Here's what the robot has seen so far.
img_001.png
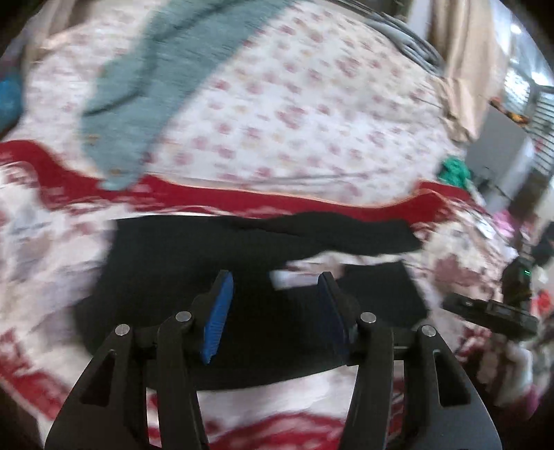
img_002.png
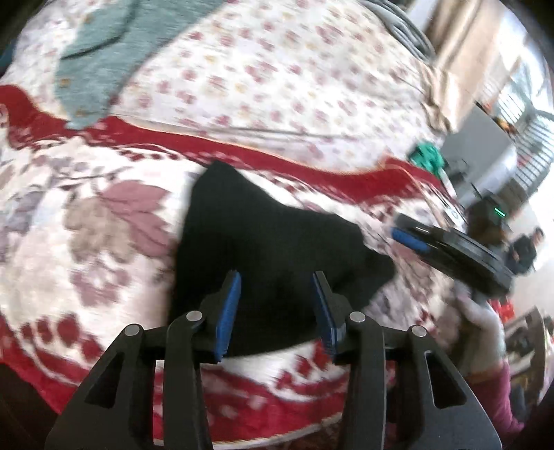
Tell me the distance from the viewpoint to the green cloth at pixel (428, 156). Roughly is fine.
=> 0.59 meters
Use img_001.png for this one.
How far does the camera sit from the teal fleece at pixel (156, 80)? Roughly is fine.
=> 0.33 meters
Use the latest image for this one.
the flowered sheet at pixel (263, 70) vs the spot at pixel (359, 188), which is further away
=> The spot at pixel (359, 188)
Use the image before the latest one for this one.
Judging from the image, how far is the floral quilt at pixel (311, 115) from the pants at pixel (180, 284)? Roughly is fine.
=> 0.45 meters
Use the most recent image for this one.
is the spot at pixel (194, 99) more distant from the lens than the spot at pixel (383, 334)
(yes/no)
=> Yes
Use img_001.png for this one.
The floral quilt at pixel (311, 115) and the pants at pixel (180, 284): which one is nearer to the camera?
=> The pants
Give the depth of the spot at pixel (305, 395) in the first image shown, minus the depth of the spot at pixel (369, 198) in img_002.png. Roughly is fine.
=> -0.35 meters
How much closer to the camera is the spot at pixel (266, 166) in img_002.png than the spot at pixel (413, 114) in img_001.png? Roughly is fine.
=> 0.08 meters
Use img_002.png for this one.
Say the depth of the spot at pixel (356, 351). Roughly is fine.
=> 0.06 meters
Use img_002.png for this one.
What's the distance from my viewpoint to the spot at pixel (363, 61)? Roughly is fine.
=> 0.42 meters
